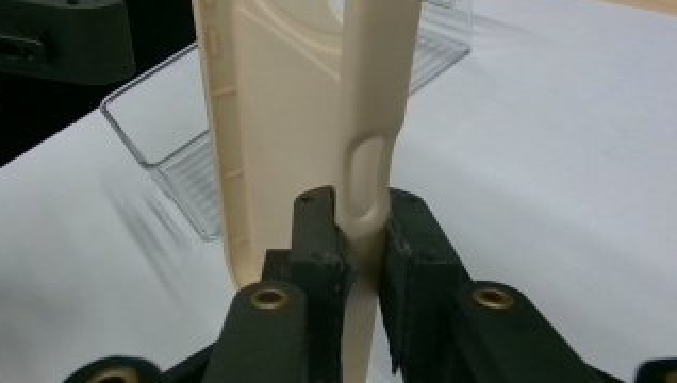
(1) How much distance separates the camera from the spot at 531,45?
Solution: 14 in.
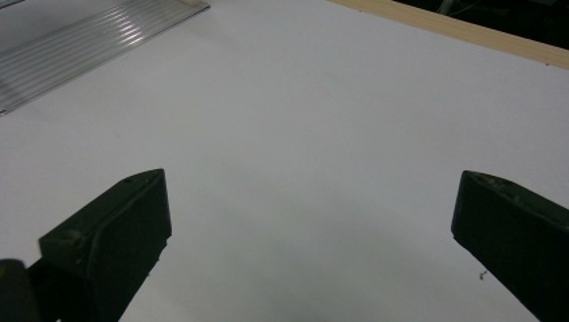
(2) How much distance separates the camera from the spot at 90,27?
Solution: 13 in.
